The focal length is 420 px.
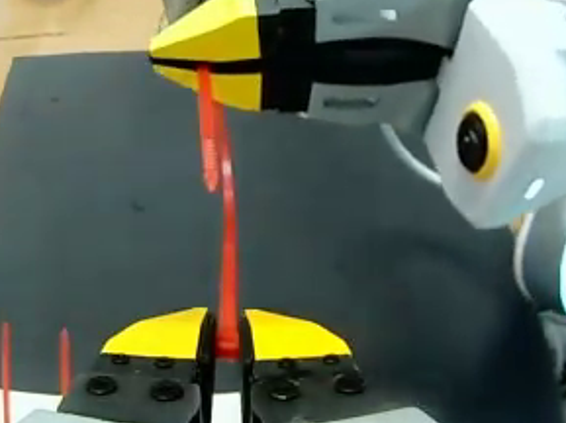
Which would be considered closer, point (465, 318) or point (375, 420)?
point (375, 420)

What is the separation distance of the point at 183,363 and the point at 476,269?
503mm

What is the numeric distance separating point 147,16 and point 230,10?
1.873 meters

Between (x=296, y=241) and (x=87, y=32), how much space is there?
5.403 feet

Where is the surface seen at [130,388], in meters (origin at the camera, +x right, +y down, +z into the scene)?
(-0.026, 0.033, 0.066)

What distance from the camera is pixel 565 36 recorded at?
0.111 meters

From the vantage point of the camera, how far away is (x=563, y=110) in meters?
0.105

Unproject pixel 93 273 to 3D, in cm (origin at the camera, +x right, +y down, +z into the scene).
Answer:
(-19.1, 7.0, 39.2)

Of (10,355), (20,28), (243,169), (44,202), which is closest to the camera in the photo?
(10,355)

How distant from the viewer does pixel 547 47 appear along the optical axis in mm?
108

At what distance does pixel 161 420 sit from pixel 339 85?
5.75 inches

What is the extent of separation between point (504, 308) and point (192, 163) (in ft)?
1.439

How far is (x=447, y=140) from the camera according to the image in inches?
6.29

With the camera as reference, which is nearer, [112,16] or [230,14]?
[230,14]

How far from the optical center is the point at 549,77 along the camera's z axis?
10.6cm

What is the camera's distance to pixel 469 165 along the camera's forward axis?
0.459 feet

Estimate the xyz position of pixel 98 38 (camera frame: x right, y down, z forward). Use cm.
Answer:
(-80.8, -74.7, 157.9)

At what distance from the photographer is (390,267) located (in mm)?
473

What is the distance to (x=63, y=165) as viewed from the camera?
0.437 meters

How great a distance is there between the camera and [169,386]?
6.8 centimetres

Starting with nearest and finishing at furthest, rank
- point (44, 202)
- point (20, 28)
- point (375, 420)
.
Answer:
point (375, 420) < point (44, 202) < point (20, 28)

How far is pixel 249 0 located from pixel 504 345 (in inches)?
19.69

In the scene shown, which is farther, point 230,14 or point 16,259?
point 16,259
